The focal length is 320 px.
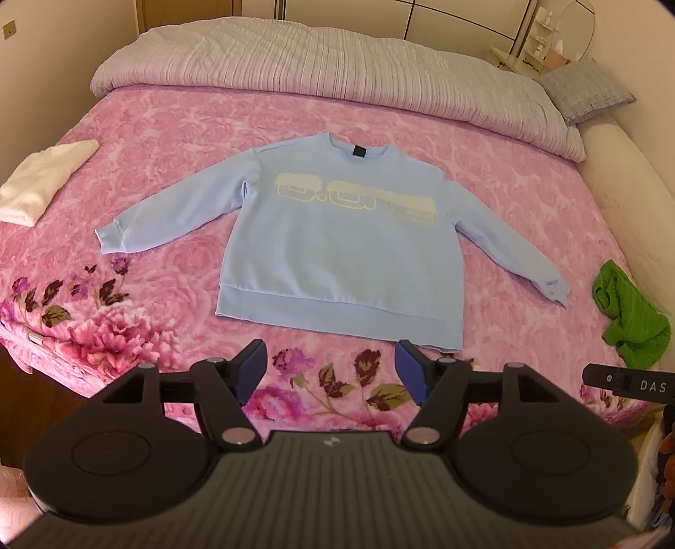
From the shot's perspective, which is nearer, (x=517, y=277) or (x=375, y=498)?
(x=375, y=498)

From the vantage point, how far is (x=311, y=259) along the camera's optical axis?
556mm

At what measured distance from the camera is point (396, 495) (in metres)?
0.04

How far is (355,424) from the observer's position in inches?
16.60

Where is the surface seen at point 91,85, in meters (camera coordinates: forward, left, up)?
(0.824, 0.979, 0.760)

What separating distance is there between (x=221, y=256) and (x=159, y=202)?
21.2cm

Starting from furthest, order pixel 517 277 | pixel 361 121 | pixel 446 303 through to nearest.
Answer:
pixel 361 121 → pixel 517 277 → pixel 446 303

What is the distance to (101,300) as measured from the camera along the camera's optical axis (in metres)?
0.45

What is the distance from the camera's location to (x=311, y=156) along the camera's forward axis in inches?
28.75

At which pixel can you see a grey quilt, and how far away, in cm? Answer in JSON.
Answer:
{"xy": [338, 71], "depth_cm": 84.9}

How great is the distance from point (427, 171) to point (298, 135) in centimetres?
34.8

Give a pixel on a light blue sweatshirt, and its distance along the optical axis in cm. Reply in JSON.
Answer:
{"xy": [338, 248], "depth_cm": 57.8}

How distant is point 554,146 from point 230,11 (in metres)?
2.11

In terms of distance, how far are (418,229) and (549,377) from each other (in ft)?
1.34

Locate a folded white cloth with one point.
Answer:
[42,185]

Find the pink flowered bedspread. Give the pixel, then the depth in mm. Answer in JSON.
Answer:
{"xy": [177, 139], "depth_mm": 731}

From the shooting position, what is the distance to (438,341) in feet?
1.60

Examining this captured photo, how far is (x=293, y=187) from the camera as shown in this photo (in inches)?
26.00

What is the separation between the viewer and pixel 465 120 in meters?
0.91

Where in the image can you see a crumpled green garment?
(629, 321)

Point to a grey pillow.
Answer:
(587, 92)

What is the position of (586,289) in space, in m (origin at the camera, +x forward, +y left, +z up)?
(0.611, -0.660, -0.045)

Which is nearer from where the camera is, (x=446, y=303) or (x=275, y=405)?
(x=275, y=405)
